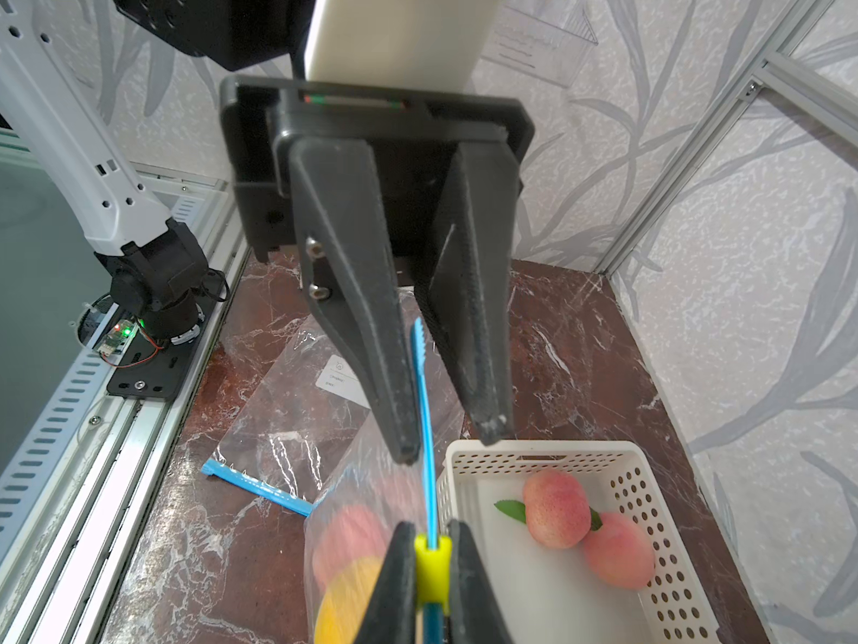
Prompt: 4 cm wide hole, the peach at (558, 516) pass or not
(Y/N)
Response: N

Prompt: Checking: how far is the peach at (558, 516) from my camera right now in cm? Tell me briefly.
Response: The distance between the lens and the peach at (558, 516) is 39.3 cm.

